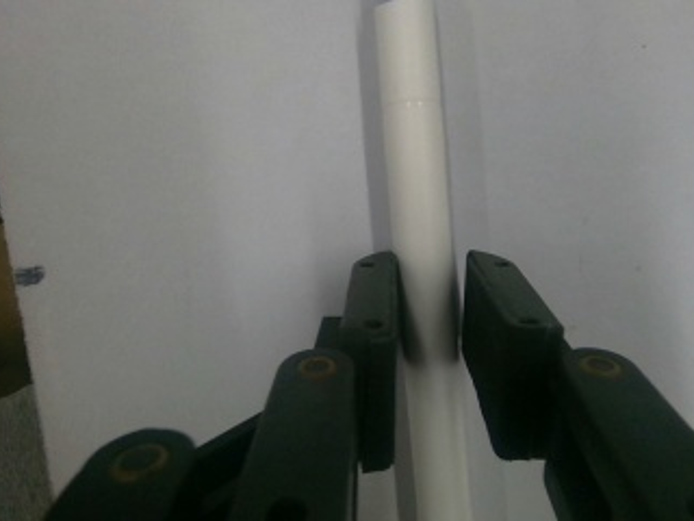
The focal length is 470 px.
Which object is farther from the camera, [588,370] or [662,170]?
[662,170]

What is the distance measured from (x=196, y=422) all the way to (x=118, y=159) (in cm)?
6.2

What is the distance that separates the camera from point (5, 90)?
0.104 meters

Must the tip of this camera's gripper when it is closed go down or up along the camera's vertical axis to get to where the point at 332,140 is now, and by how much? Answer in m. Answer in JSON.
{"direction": "up", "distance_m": 0.034}

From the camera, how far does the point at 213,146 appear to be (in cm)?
10.7

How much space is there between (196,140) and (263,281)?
35mm

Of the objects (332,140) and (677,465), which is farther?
(332,140)

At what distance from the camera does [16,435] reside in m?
0.718

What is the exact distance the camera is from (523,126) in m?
0.110

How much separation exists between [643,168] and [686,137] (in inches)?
0.54

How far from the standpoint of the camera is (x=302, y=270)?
110 mm

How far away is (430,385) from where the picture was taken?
0.301ft

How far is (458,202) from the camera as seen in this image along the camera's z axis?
0.363 ft

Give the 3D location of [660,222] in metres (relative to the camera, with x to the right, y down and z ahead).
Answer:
(0.079, -0.010, 0.113)

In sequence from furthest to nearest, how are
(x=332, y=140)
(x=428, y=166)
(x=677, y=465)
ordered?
1. (x=332, y=140)
2. (x=428, y=166)
3. (x=677, y=465)

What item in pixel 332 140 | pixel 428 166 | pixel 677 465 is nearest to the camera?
pixel 677 465

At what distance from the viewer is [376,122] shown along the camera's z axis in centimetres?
10.8

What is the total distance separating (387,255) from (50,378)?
0.266 ft

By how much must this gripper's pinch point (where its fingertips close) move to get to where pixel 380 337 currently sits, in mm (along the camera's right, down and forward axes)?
(-12, 5, -43)

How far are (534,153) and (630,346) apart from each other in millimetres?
55

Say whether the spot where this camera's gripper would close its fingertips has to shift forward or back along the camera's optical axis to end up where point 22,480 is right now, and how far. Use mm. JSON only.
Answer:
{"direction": "forward", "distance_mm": 613}

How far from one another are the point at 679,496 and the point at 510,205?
0.251 feet

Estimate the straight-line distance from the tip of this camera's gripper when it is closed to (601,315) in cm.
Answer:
4.8

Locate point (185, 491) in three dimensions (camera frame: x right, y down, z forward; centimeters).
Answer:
(-1.8, 2.6, 5.5)

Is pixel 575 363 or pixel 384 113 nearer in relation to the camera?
pixel 575 363

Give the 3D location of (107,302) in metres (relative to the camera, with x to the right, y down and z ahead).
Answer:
(-0.053, 0.009, 0.109)

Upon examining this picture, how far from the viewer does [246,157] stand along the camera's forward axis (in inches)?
4.24
